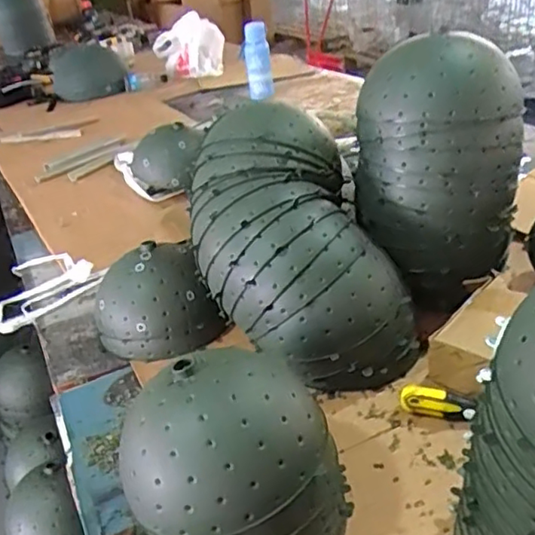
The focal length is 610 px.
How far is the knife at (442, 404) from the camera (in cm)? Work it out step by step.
Opposite edges: (399, 396), (476, 409)
Real size parallel to the image plane ≈ 8.9 cm
Size in the image = √((476 - 399)² + (409 - 396)²) = 78 px
Depth = focal length · real size / size in the image = 610 · 8.9 / 78 = 69.6 cm
